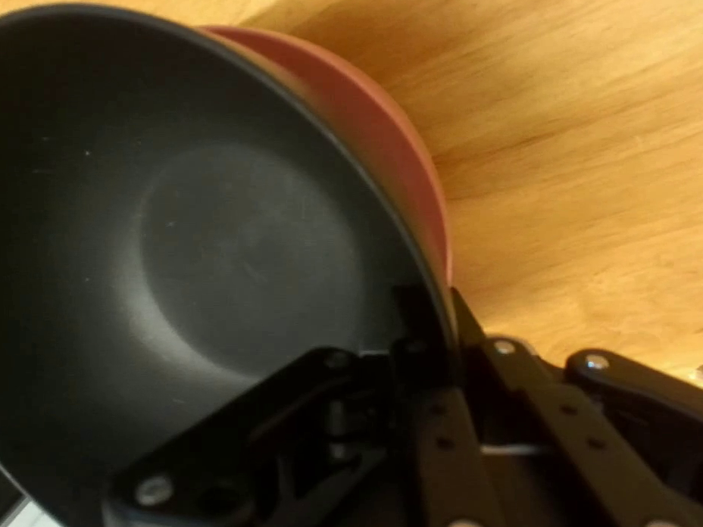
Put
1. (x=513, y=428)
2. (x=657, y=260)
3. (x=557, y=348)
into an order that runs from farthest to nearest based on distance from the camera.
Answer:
(x=557, y=348) > (x=657, y=260) > (x=513, y=428)

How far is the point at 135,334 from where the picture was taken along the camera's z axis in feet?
0.637

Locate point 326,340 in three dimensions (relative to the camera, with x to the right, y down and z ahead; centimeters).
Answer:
(-0.9, 2.7, 19.3)

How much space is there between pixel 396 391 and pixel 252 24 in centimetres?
20.2

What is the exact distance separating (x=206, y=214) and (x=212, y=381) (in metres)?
0.064

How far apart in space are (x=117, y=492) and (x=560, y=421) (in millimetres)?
72

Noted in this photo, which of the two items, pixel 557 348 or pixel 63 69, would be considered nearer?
pixel 63 69

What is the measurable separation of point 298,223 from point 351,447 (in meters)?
0.077

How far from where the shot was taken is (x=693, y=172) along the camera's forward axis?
0.230 metres

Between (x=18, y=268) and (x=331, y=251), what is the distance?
0.097 metres

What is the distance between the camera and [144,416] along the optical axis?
0.626ft

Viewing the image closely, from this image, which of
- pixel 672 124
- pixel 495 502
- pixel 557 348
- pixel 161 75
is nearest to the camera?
pixel 495 502

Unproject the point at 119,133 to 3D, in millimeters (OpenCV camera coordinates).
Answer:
(-66, -37, 156)

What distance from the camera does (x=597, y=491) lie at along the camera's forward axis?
77 mm

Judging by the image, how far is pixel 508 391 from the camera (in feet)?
0.361

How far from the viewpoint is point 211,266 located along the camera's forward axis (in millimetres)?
188

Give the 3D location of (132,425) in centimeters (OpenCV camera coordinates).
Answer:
(-7.5, 5.6, 18.8)

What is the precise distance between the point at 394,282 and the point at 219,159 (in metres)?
0.066

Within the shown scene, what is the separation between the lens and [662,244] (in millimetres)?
248

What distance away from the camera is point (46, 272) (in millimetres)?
173

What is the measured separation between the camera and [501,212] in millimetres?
260

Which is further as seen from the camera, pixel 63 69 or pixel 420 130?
pixel 420 130

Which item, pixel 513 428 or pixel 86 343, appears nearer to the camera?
pixel 513 428
